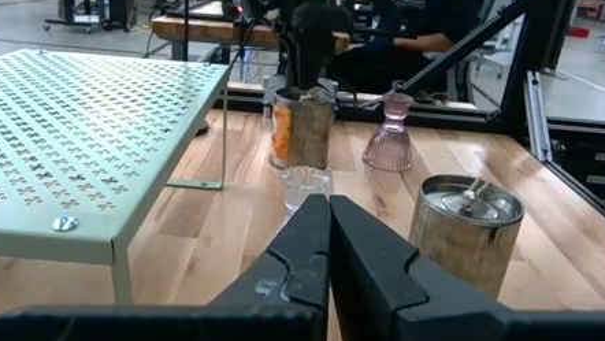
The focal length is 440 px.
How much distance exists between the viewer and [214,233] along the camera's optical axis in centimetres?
43.5

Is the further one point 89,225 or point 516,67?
point 516,67

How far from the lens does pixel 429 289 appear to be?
6.4 centimetres

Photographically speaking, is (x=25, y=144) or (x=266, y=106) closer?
(x=25, y=144)

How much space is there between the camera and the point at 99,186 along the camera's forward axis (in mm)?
209

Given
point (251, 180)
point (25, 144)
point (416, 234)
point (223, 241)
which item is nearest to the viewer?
point (25, 144)

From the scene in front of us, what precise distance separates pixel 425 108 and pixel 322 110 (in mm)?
442

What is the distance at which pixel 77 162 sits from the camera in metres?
0.23

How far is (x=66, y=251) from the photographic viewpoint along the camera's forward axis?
0.597 ft

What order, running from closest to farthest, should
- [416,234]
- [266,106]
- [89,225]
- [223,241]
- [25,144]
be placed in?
[89,225] → [25,144] → [416,234] → [223,241] → [266,106]

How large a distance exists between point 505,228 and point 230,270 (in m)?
0.22

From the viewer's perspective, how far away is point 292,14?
51.2 centimetres

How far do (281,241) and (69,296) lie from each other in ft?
1.03

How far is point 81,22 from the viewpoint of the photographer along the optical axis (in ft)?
12.89

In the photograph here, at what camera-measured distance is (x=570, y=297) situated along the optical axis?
0.41 metres

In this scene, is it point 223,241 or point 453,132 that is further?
point 453,132

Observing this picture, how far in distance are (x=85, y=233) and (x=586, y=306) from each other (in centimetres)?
42.2

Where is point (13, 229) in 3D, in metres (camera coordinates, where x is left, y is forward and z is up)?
(0.117, 0.177, -0.024)

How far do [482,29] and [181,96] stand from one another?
691 mm

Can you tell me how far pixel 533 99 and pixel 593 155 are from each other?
0.22 metres

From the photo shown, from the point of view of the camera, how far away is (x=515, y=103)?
888 millimetres

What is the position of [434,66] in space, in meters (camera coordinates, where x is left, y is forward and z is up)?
(-0.256, 0.857, 0.202)

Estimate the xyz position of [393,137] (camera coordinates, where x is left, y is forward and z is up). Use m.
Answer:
(-0.138, 0.679, 0.051)
